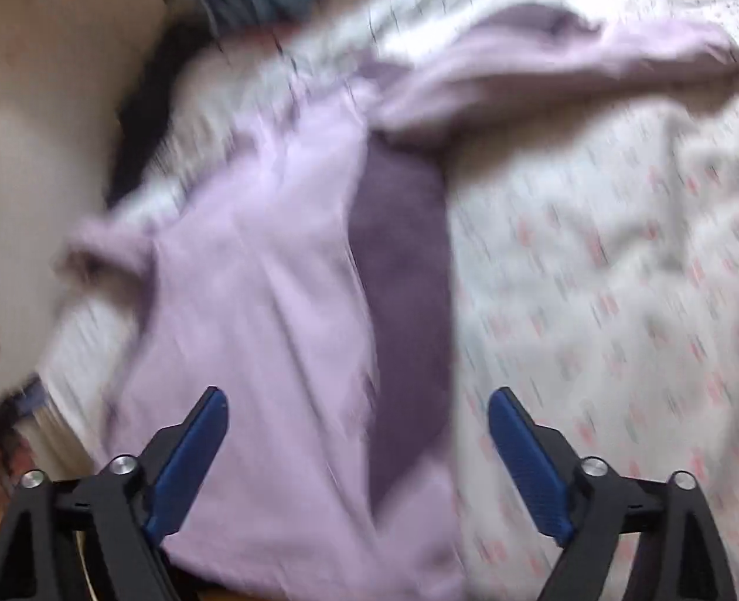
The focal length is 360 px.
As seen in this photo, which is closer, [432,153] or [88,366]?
[432,153]

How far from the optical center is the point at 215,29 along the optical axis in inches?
30.99

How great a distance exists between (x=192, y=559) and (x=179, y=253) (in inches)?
15.78

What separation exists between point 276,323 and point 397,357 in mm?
135

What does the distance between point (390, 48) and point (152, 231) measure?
510 mm

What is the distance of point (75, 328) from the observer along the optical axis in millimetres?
519

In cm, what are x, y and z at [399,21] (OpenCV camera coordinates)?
(6.1, -51.2, 52.8)

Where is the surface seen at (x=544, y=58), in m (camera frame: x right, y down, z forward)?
(0.170, -0.229, 0.264)

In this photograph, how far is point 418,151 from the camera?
332 mm

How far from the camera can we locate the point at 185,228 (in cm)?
50.1

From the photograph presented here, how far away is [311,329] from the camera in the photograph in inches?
11.40

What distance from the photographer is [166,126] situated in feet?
2.705

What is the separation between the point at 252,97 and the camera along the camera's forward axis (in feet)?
2.344

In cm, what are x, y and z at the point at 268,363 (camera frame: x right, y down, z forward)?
(-8.5, 5.3, 30.0)

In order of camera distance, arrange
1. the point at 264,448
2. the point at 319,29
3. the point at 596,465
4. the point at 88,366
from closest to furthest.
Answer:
the point at 596,465, the point at 264,448, the point at 88,366, the point at 319,29

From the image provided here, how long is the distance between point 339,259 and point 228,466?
198mm

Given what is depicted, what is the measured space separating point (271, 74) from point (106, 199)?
2.098 feet

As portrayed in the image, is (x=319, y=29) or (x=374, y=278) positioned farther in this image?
(x=319, y=29)

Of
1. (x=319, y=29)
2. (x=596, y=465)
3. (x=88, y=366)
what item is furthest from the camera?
(x=319, y=29)

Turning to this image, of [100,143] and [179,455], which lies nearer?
[179,455]

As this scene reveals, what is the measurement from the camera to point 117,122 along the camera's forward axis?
0.891 metres

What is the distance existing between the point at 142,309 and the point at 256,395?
0.341 metres

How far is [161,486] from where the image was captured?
0.062m
